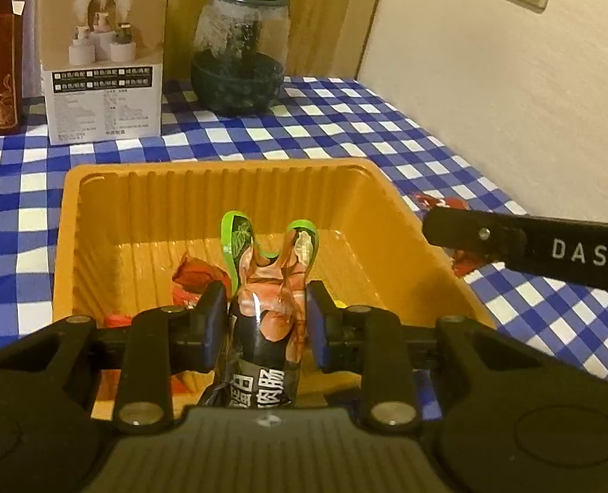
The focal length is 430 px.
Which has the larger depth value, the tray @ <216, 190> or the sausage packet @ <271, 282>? The tray
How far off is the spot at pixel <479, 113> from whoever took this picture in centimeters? 56.6 centimetres
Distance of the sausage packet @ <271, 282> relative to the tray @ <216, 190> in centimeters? 21.4 centimetres
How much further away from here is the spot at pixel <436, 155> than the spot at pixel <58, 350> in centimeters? 52.0 centimetres
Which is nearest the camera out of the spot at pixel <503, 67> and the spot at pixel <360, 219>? The spot at pixel <360, 219>
